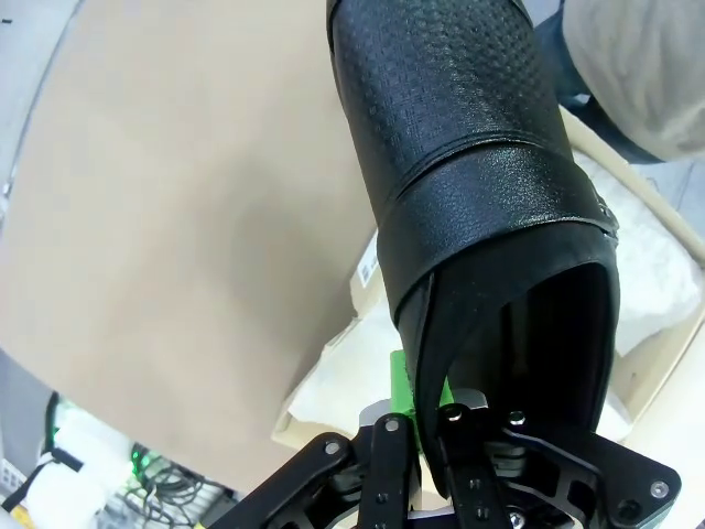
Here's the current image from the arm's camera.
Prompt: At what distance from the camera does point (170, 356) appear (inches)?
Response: 16.9

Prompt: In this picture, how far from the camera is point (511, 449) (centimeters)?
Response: 9.5

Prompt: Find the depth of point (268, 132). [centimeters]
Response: 36.2

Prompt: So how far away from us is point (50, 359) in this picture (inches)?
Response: 17.1

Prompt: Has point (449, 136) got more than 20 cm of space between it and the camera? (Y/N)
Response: N

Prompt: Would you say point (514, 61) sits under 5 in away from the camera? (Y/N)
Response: Y

